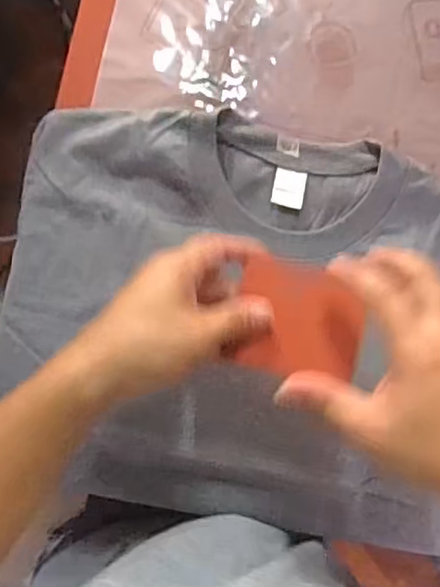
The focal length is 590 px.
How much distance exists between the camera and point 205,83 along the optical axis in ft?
1.659

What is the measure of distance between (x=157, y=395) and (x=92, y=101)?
0.242 meters

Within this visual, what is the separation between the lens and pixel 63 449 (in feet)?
1.106

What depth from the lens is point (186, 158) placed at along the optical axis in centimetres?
48.0

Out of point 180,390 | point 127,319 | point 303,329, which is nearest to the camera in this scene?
point 127,319

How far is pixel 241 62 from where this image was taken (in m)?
0.507

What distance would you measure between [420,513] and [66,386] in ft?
1.012

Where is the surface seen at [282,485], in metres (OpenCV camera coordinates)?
(0.050, 0.155, 0.469)

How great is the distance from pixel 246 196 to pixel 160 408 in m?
0.183

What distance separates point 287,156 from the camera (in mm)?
493

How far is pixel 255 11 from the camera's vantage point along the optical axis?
1.699 ft

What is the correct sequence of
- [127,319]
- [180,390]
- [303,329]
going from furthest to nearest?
1. [180,390]
2. [303,329]
3. [127,319]

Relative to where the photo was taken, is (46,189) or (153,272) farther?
(46,189)

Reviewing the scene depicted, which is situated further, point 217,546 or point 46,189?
point 46,189

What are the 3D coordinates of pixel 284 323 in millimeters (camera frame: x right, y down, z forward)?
(43, 20, 388)

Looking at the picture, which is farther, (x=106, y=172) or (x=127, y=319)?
(x=106, y=172)

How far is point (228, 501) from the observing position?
46.4 centimetres

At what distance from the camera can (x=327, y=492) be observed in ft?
1.545

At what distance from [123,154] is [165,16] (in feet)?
0.426

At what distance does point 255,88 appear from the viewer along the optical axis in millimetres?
501

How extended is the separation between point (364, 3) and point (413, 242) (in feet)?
0.706

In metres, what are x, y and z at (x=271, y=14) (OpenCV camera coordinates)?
(0.045, -0.237, 0.518)

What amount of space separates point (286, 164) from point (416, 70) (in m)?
0.149
